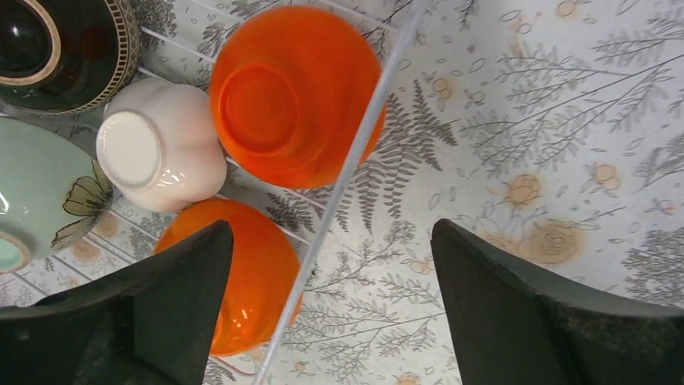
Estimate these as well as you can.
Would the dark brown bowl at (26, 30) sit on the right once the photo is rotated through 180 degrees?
yes
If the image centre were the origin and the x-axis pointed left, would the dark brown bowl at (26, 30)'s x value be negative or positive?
positive
